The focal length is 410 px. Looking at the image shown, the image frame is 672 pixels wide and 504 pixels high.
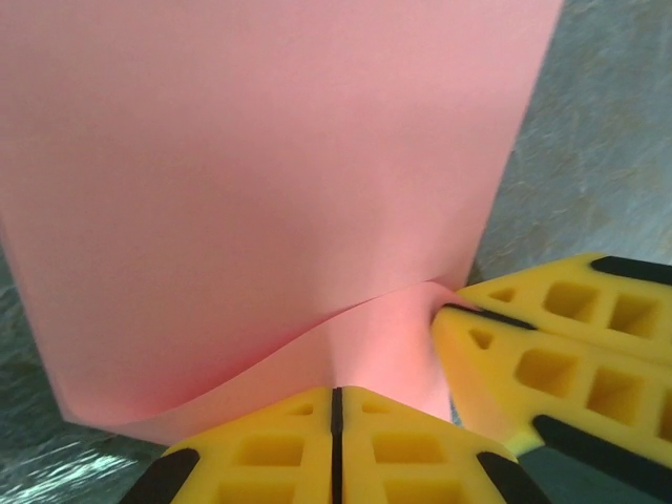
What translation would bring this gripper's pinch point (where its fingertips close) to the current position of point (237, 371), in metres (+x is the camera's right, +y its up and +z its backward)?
(-0.020, 0.011, 0.011)

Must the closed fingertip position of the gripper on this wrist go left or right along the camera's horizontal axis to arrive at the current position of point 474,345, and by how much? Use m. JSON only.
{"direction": "right", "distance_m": 0.032}

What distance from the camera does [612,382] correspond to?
8.2 cm

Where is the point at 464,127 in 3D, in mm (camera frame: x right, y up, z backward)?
(29, 27, -89)

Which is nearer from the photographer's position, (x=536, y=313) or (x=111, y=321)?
(x=111, y=321)

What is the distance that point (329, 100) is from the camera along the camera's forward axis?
68 millimetres

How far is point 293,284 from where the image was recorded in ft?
0.266

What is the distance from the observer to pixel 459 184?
96 mm

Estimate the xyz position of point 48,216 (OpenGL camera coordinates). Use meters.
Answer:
(-0.036, 0.005, -0.052)

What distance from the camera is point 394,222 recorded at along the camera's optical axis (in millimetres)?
89

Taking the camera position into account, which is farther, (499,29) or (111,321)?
(499,29)

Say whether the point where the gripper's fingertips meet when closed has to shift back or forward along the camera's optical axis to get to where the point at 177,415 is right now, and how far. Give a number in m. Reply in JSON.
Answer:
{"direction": "back", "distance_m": 0.017}

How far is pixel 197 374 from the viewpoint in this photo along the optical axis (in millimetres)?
77

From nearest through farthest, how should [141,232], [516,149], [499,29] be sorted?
[141,232], [499,29], [516,149]

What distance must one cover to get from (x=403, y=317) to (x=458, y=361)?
0.054 ft

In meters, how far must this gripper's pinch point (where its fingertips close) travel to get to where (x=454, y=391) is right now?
0.032

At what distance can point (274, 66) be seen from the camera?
6.1 cm

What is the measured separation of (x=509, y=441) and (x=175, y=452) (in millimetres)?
62

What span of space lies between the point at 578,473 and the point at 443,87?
0.249ft

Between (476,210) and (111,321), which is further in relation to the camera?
(476,210)

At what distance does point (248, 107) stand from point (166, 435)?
0.061 m

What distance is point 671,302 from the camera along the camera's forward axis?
0.087m

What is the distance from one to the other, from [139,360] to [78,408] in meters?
0.011

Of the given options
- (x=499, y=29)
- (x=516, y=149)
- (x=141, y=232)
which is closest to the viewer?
(x=141, y=232)

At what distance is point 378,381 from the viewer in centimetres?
10.5

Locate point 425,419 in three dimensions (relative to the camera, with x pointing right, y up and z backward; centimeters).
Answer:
(1.7, -3.0, -7.3)

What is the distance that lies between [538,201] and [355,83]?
3.05 inches
